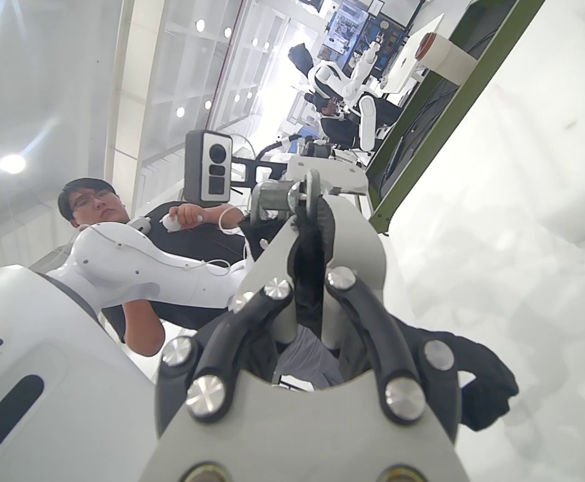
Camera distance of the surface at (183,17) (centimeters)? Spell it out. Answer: four hundred forty-seven centimetres
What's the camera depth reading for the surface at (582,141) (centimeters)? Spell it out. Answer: twenty-three centimetres
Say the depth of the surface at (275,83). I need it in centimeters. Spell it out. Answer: six hundred seventeen centimetres
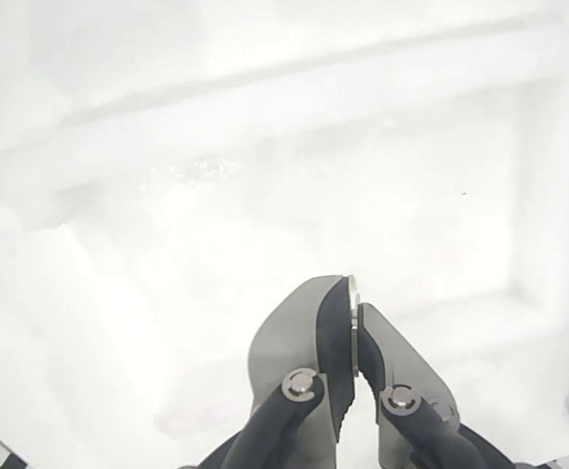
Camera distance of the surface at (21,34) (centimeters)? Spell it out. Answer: eighteen centimetres
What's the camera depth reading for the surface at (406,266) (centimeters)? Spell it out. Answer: twenty-two centimetres
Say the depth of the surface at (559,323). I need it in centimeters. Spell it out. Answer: twenty-three centimetres
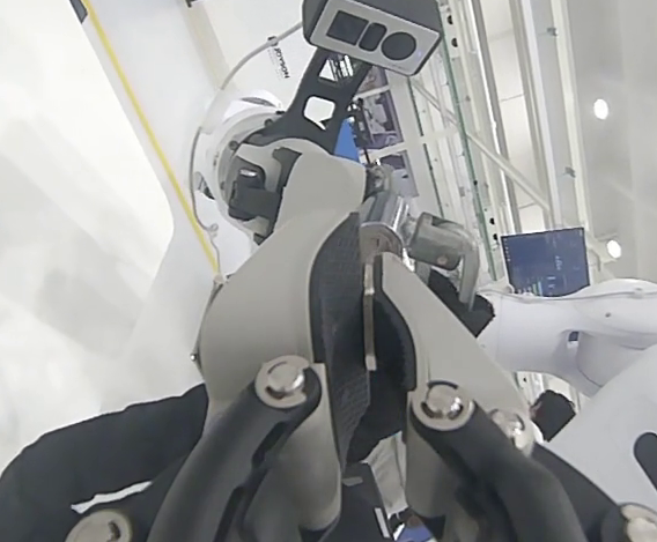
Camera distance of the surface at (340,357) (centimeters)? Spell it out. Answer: twelve centimetres
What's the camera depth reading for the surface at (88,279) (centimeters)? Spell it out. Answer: fifty centimetres
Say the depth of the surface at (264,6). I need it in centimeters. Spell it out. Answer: four hundred thirteen centimetres
